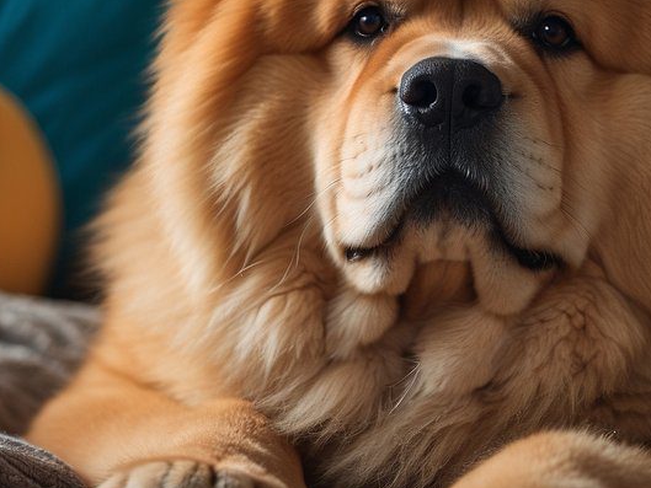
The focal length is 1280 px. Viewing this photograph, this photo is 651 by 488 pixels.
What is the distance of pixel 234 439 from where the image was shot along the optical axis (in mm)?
1218

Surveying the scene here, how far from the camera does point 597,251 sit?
4.24ft

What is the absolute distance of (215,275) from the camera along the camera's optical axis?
1.39 m

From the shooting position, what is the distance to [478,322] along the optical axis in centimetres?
130

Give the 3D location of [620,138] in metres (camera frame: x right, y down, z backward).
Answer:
(0.30, -0.11, -1.29)

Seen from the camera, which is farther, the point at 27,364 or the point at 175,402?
the point at 27,364

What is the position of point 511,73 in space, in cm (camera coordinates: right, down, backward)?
(18, -16, -121)

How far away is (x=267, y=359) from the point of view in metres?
1.35

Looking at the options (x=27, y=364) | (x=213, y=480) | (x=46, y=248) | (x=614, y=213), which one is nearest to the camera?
(x=213, y=480)

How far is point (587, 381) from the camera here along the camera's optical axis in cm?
129

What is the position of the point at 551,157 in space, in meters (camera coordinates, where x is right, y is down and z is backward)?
(0.22, -0.08, -1.22)

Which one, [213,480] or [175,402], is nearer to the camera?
[213,480]

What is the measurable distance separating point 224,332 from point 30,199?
26.4 inches

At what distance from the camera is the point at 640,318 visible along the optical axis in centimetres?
130

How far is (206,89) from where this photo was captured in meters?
1.39

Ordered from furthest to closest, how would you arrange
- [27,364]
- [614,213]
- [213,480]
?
[27,364] > [614,213] > [213,480]

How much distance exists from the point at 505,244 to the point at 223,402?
0.33 m

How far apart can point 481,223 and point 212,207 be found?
0.31 meters

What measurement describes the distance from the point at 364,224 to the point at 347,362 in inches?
6.7

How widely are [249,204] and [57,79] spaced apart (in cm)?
100

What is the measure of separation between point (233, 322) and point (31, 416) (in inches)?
14.5

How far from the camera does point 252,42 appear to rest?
138cm

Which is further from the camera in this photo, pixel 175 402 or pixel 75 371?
pixel 75 371
